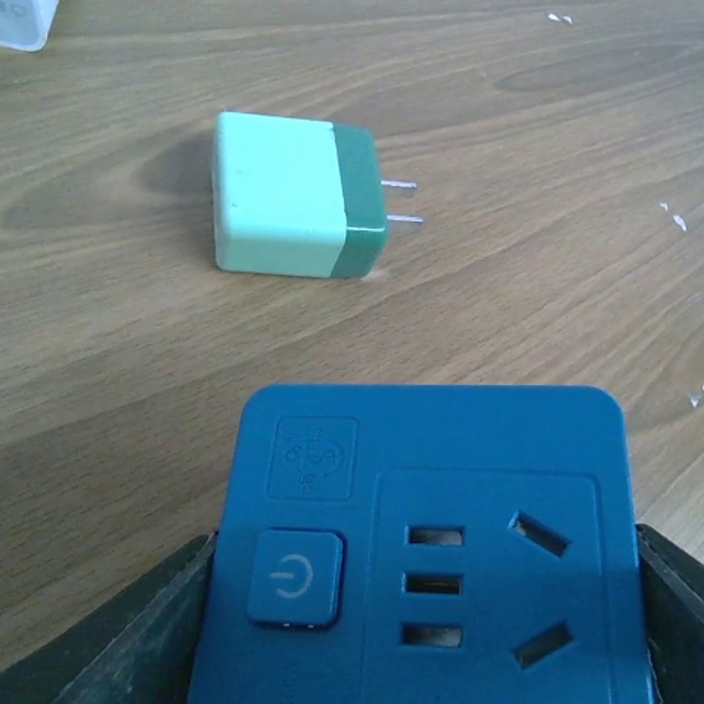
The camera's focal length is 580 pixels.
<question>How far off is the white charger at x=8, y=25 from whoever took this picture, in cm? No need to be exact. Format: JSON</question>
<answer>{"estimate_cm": 16}</answer>
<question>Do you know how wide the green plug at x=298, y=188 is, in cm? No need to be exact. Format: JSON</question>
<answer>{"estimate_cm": 5}</answer>
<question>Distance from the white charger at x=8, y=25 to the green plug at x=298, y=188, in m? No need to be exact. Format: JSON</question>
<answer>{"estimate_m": 0.10}</answer>
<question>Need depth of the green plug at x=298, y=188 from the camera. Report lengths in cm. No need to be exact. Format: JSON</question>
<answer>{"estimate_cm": 15}</answer>
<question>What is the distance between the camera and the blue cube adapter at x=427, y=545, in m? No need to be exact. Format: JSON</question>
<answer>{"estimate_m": 0.08}</answer>
